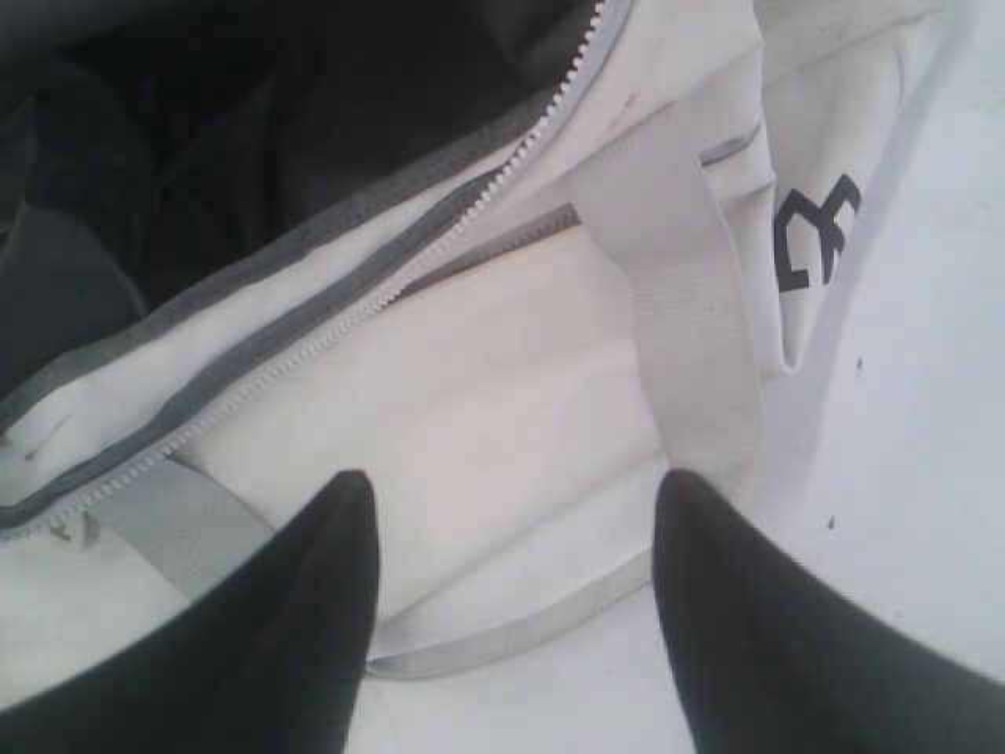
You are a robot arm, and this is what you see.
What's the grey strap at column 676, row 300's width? 3.9 centimeters.
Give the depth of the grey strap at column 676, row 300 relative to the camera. 24.5 centimeters.
